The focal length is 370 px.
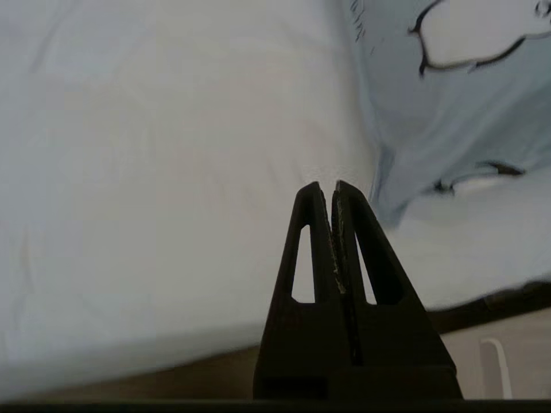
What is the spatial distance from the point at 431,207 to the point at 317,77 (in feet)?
0.676

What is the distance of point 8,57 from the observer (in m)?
0.496

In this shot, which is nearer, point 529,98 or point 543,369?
point 529,98

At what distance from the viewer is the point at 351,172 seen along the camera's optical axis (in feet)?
1.342

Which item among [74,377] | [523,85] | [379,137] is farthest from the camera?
[74,377]

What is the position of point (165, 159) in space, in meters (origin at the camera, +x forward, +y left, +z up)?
(0.431, 0.124, 0.054)

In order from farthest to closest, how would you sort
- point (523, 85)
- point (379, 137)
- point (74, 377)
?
point (74, 377) > point (379, 137) > point (523, 85)

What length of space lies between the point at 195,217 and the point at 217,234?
1.23 inches

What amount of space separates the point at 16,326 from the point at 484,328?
515mm

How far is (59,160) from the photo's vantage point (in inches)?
17.43

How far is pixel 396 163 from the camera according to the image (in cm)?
31.2

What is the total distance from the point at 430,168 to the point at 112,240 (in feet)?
1.083

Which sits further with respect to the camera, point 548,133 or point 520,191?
point 520,191

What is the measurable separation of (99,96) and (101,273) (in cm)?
21.6

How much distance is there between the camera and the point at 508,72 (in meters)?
0.272

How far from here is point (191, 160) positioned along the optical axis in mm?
429

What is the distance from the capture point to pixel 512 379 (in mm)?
396

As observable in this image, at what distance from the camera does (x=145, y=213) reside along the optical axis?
415 millimetres

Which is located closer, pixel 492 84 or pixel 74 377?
pixel 492 84

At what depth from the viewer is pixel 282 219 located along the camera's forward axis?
0.402m

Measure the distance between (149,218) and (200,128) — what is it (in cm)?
11.9

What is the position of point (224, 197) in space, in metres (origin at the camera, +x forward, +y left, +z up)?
(0.413, 0.056, 0.010)

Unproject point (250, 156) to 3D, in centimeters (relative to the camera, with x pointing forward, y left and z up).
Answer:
(42.4, 2.8, 5.6)
